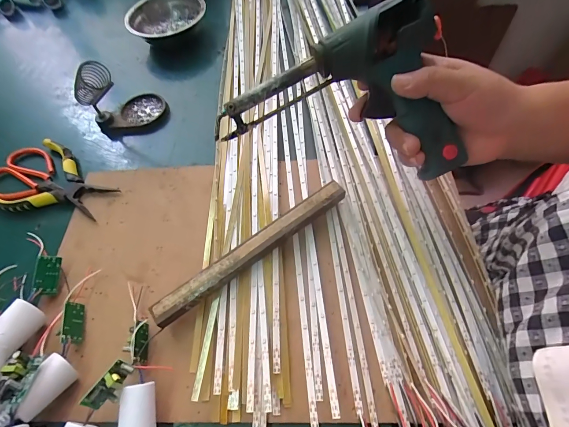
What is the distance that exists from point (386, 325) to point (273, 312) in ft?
0.32

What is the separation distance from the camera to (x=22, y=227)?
1.171 ft

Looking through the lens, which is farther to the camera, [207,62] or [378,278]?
[207,62]

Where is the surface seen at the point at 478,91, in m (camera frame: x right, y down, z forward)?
(0.140, -0.088, 0.226)

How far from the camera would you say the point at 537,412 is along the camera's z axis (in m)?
0.18

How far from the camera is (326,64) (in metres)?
0.25

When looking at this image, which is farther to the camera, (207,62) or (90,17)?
(90,17)

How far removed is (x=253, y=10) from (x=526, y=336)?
53.0 cm

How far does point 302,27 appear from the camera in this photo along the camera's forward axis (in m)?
0.46

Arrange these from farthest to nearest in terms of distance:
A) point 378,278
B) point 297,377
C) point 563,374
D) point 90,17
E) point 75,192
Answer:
1. point 90,17
2. point 75,192
3. point 378,278
4. point 297,377
5. point 563,374

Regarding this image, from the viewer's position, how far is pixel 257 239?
0.30m

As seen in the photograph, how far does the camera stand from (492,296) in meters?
0.28

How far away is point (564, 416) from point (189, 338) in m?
0.27

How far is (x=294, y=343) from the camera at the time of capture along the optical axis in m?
0.27

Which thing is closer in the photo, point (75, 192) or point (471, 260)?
point (471, 260)

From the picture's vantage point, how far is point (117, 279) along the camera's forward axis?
0.32m

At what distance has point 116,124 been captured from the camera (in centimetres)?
42.0

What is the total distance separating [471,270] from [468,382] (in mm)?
96

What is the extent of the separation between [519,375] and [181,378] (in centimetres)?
25.1

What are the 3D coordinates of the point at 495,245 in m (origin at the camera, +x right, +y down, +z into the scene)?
(0.220, 0.034, 0.326)

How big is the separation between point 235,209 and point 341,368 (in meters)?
0.19

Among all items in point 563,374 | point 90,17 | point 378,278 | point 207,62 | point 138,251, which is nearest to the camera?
point 563,374

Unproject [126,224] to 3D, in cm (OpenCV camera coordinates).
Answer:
(-17.8, 1.3, 35.2)
